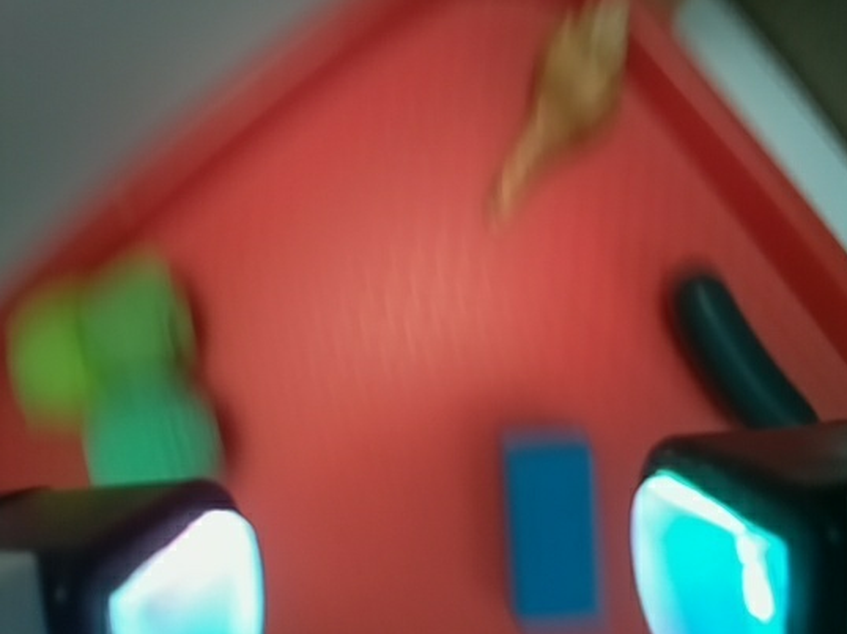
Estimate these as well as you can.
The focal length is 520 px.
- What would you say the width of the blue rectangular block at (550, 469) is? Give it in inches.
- 1.2 in
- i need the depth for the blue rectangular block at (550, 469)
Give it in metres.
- 0.177 m
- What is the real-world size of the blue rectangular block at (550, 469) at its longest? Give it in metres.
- 0.067 m
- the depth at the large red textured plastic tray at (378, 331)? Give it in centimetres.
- 19.1 cm
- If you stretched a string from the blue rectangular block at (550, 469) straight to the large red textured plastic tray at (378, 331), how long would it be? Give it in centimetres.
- 7.8 cm
